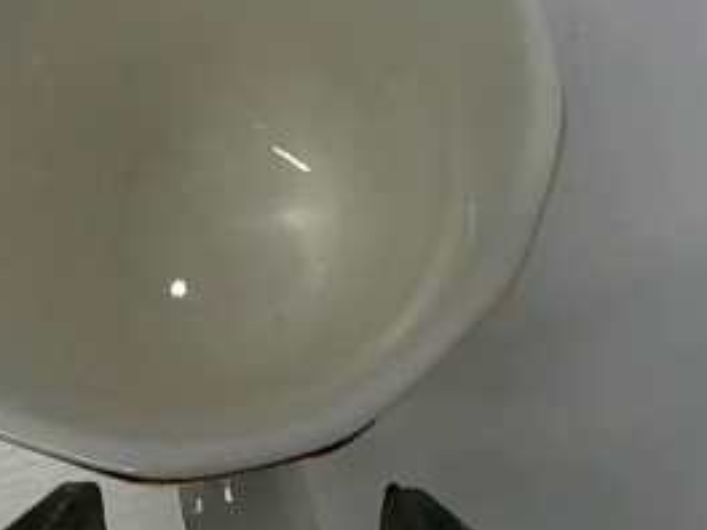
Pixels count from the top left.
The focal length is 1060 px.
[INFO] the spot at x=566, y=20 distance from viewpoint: 24 centimeters
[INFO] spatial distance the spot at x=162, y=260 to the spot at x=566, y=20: 10 centimeters
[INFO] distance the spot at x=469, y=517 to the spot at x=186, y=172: 9 centimeters
